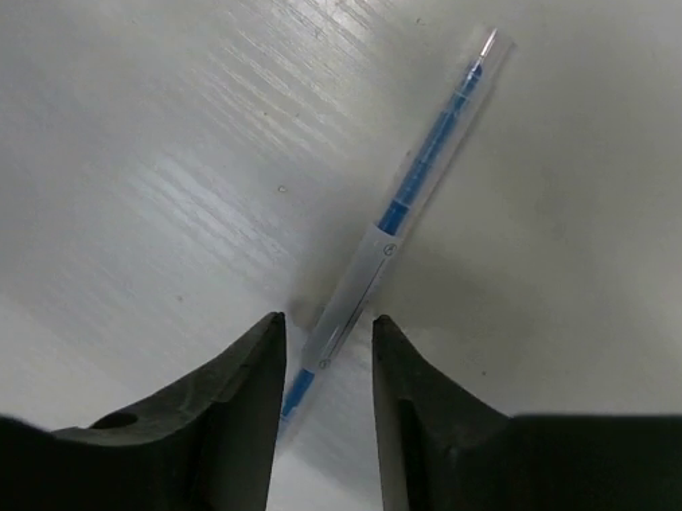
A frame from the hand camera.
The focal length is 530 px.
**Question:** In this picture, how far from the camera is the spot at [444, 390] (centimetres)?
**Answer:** Roughly 9.1 centimetres from the viewpoint.

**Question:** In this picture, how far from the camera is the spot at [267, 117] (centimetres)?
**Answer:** Roughly 13.4 centimetres from the viewpoint.

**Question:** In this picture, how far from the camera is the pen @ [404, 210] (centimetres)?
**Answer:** Roughly 13.7 centimetres from the viewpoint.

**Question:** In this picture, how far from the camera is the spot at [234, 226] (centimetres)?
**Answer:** Roughly 14.7 centimetres from the viewpoint.

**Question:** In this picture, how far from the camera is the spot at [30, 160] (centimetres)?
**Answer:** Roughly 14.8 centimetres from the viewpoint.

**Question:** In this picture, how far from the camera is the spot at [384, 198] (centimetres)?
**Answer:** Roughly 13.8 centimetres from the viewpoint.

